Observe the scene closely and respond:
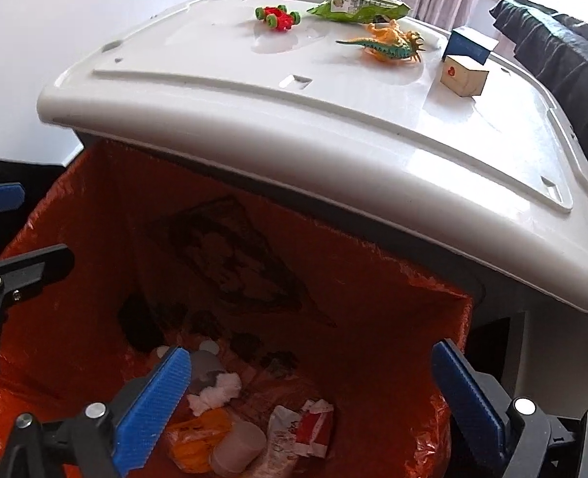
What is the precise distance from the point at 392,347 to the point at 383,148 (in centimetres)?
16.1

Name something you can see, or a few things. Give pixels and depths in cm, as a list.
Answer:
- toy dinosaur [389,43]: 24.8 cm
- white plastic lid [333,121]: 19.0 cm
- white cup [238,449]: 30.5 cm
- small carton [464,75]: 22.7 cm
- orange bag [80,228]: 25.0 cm
- black sock [138,320]: 39.0 cm

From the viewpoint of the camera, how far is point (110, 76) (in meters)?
0.235

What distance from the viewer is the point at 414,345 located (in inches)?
7.90

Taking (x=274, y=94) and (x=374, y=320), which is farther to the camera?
(x=374, y=320)

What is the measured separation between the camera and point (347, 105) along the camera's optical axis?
19.9 cm

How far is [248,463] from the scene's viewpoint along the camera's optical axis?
0.302 meters

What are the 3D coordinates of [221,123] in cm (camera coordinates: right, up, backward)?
(-4.6, 7.3, -17.4)

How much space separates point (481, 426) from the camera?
60 mm

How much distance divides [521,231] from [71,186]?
1.192 ft

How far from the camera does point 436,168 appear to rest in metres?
0.167

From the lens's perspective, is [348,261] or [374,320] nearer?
[348,261]

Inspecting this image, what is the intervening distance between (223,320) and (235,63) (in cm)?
33.0

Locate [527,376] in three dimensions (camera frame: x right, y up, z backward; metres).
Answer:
(0.298, -0.170, -0.264)

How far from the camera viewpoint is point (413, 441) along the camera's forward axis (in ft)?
0.438

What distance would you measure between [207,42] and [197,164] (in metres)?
0.171

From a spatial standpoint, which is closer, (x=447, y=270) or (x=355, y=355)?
(x=447, y=270)

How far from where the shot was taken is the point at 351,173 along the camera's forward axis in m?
0.158
